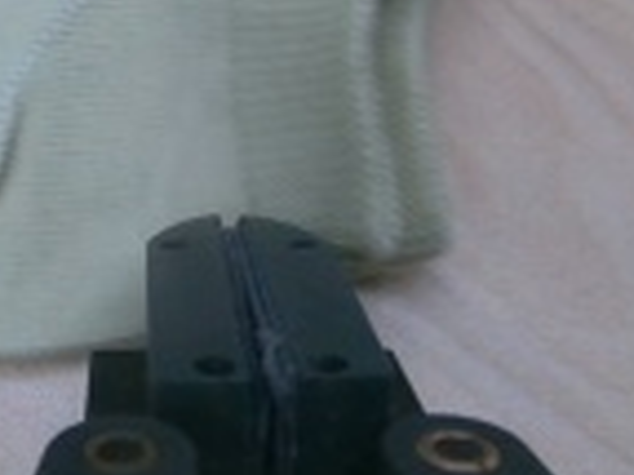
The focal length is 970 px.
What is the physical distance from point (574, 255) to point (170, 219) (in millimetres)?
52

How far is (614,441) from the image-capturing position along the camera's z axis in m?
0.118

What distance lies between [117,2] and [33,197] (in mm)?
30

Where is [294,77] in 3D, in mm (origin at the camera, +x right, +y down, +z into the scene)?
(-3, -18, 112)

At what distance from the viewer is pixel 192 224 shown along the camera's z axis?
0.298 feet

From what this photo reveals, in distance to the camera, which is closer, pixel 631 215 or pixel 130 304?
pixel 130 304

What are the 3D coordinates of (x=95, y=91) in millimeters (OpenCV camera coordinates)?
(-26, -17, 112)

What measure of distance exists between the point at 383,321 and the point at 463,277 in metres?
0.014

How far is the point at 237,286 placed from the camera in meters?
0.084

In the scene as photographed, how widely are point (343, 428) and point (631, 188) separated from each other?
0.243 feet

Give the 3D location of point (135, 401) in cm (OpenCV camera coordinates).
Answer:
(-1.5, 1.3, 7.6)

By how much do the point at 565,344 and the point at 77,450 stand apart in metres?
0.074

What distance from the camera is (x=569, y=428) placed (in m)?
0.117

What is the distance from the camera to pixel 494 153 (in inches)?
5.13

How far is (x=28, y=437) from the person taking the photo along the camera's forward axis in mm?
107

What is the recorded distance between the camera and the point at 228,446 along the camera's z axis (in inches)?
2.73

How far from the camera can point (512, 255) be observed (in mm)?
125

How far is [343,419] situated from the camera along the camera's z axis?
7.1 cm

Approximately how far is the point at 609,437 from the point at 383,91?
0.047 metres

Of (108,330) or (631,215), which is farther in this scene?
(631,215)
